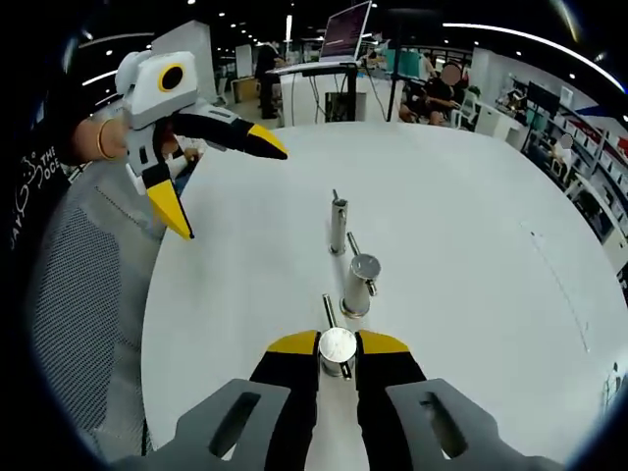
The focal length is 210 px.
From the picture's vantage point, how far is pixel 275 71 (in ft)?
1.371

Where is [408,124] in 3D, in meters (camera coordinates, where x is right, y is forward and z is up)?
(0.252, 0.538, 0.359)

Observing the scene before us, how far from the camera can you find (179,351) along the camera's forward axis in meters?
0.138

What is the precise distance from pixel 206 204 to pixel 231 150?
0.199m

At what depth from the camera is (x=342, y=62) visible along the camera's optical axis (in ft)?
1.427

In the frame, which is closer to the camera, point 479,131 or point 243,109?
point 479,131

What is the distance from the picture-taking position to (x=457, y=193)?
0.297m

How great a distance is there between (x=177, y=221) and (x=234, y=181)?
233 mm

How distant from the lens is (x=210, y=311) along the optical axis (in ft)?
0.557

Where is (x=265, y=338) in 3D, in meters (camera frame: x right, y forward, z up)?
(-0.053, 0.158, -0.084)

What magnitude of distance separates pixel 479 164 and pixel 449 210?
276mm

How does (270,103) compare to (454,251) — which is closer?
(454,251)

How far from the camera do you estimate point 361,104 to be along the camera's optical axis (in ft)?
5.776

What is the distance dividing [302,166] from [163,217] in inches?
10.45

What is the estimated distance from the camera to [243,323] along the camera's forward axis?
0.165 meters

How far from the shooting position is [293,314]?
0.173 meters

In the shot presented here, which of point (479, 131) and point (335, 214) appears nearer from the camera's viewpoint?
point (335, 214)
